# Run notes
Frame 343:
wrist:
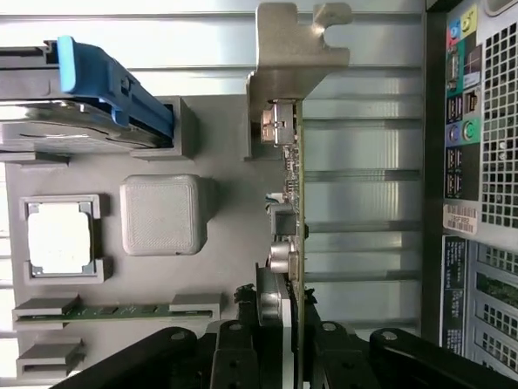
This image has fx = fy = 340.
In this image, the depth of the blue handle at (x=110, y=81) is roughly 0.114 m.
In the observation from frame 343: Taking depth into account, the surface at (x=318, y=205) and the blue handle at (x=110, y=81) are 0.187 m apart.
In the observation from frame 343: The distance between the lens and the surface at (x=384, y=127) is 0.265 m.
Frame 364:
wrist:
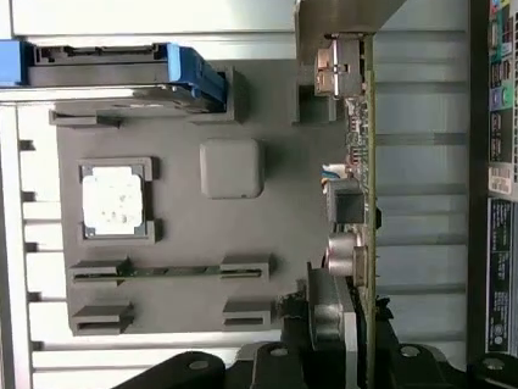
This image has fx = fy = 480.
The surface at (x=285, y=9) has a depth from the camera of 0.359 m.
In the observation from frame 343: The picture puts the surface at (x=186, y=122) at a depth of 0.232 m.
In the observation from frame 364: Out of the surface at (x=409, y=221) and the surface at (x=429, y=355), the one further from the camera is the surface at (x=409, y=221).
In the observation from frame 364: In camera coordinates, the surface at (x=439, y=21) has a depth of 0.350 m.
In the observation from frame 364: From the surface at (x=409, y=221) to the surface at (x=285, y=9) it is 0.190 m.
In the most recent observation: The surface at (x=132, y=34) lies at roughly 0.373 m from the camera.
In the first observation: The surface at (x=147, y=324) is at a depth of 0.262 m.
